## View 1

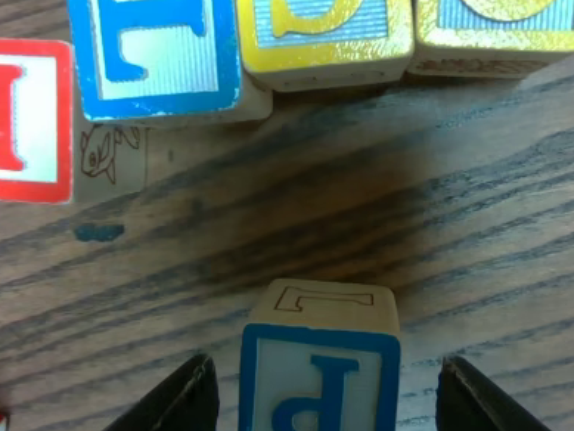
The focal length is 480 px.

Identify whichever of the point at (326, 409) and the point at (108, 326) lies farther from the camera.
The point at (108, 326).
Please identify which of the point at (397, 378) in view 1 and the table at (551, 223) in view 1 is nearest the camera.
The point at (397, 378) in view 1.
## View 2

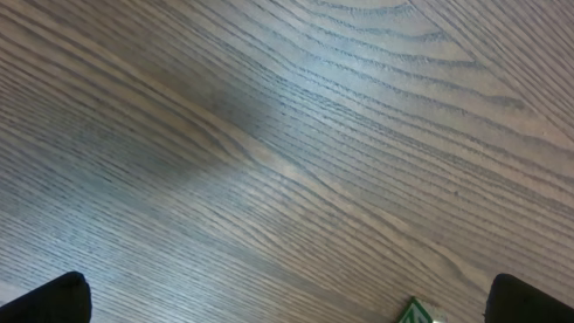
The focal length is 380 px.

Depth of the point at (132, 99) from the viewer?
22.0 cm.
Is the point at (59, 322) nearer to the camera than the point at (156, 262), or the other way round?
The point at (59, 322).
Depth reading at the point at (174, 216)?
24.6 cm.
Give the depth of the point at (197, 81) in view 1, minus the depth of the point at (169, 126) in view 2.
-14.4 cm.
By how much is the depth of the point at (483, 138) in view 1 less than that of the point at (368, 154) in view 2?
15.3 cm.
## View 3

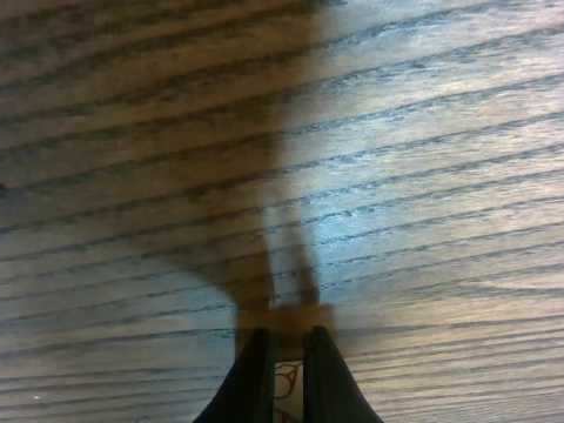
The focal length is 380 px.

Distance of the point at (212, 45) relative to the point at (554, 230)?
8.9 cm.
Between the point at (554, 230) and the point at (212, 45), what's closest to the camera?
The point at (212, 45).
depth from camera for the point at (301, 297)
9.6 cm.
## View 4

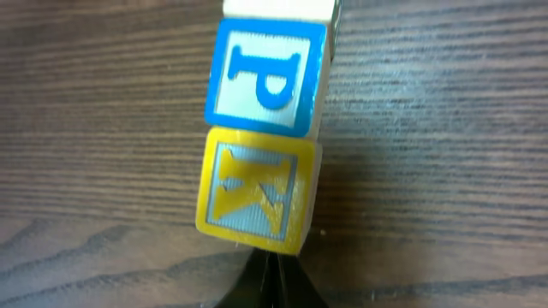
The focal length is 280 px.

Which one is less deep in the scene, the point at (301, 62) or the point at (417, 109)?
The point at (301, 62).
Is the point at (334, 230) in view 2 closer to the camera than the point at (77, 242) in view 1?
No.
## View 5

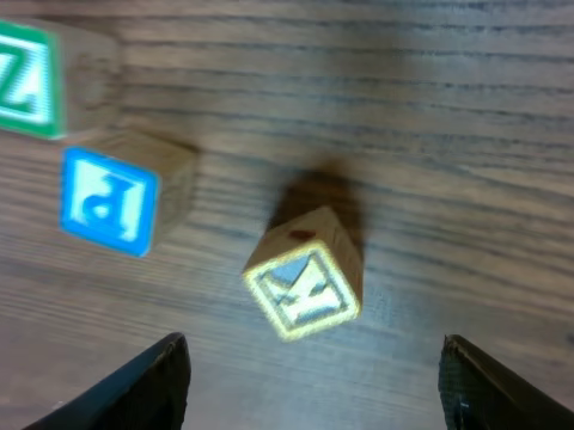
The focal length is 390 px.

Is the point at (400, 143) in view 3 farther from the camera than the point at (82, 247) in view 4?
No.
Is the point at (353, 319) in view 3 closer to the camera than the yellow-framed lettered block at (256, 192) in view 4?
No.
